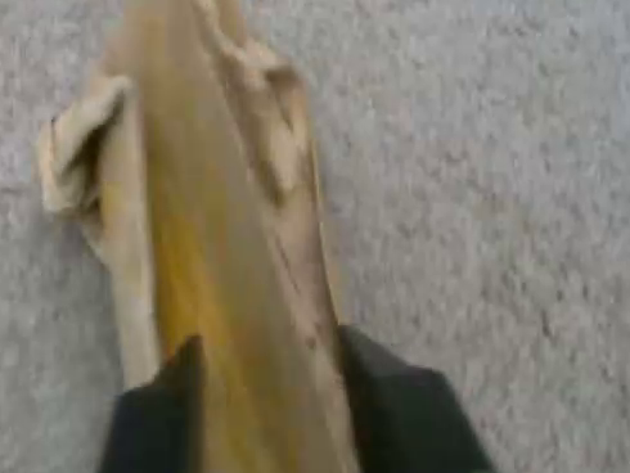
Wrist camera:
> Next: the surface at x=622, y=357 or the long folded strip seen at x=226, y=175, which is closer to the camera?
Should be the long folded strip seen at x=226, y=175.
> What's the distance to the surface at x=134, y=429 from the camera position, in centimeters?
Around 9.9 cm.
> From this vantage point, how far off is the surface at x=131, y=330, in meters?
It's 0.134 m away.
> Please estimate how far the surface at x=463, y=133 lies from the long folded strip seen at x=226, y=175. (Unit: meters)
Somewhere around 0.105 m.
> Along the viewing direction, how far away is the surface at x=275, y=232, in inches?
The depth is 5.0 in.
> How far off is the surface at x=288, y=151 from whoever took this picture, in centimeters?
Looks like 13.9 cm.
